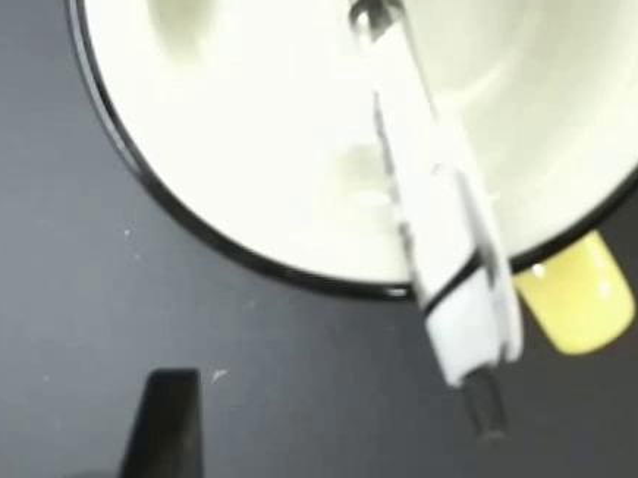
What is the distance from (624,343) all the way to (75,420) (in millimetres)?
138

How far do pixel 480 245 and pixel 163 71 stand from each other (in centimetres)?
5.6

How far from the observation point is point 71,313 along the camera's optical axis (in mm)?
261

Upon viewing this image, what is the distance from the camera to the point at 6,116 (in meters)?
0.247

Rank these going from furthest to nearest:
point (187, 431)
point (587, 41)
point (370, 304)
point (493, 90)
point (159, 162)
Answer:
point (370, 304)
point (493, 90)
point (587, 41)
point (159, 162)
point (187, 431)

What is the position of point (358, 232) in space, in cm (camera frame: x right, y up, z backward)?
(0.6, 0.1, -17.1)

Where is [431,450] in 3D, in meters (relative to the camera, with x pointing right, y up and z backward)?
(0.029, -0.054, -0.274)

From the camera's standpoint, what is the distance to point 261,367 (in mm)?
266

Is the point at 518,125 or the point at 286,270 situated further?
the point at 518,125

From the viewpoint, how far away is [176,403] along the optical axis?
0.459 ft

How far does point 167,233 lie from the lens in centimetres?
25.6

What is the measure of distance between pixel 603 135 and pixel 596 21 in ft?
0.084

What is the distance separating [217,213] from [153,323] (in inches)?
4.05

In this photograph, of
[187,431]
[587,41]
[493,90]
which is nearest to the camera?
[187,431]

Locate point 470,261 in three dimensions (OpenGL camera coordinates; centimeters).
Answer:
(2.2, -0.3, -15.8)

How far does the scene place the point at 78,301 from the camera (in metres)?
0.260

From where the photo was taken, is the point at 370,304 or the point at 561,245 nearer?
the point at 561,245

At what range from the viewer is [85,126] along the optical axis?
0.815 ft

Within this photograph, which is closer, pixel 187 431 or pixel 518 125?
pixel 187 431

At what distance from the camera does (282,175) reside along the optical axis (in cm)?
17.6

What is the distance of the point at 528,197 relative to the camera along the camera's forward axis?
17.1cm

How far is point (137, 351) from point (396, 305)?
0.213 feet

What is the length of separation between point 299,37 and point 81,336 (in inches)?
3.66
